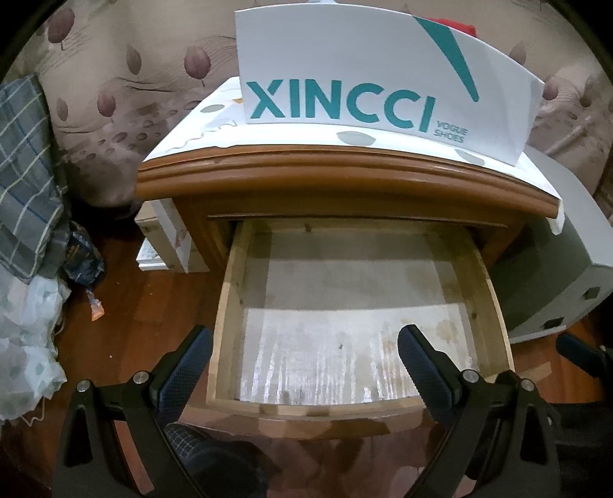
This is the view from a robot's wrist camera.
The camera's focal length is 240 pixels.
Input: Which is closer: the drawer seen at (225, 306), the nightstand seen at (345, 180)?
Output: It's the nightstand.
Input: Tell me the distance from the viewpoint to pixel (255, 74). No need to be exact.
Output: It's about 15 cm away.
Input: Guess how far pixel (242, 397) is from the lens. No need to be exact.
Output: 25 cm or so.
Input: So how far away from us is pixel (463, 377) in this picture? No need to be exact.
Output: Pixel (463, 377) sits about 6 cm away.
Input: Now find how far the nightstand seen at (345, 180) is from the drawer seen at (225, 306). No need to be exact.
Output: They're about 18 cm apart.
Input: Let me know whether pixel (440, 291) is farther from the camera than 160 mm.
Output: Yes.
